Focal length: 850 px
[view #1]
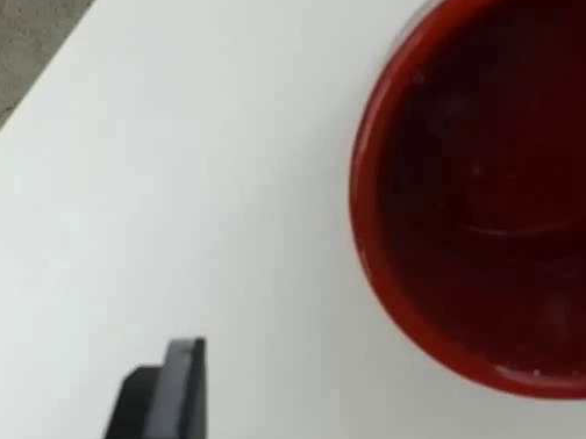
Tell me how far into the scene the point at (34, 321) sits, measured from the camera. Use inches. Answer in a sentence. The depth is 10.8 in.
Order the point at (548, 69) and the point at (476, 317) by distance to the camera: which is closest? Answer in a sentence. That would be the point at (476, 317).
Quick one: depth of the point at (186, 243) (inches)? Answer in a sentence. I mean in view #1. I'd estimate 10.3 in.
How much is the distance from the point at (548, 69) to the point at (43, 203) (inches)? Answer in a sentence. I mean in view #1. It's about 6.0 in.
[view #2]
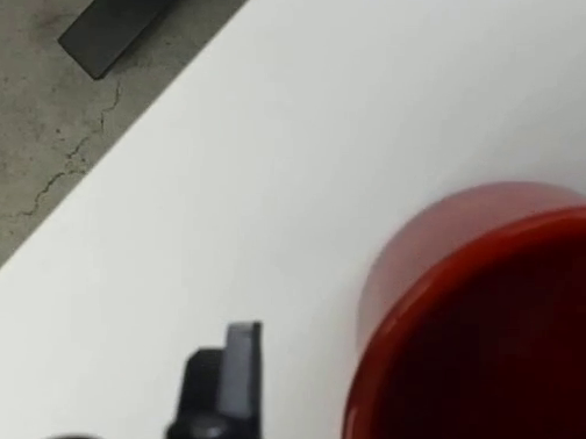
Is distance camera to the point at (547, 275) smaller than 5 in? nope
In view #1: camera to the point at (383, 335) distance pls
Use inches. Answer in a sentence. The camera is 10.4 in from the point at (383, 335).
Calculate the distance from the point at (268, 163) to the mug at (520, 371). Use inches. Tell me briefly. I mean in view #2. Approximately 3.3 in.
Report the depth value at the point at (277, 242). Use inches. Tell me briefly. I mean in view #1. Approximately 10.2 in.
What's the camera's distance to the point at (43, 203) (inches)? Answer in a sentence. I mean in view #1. It's 10.3 in away.
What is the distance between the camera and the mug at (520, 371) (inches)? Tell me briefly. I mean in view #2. 8.4 in or so.
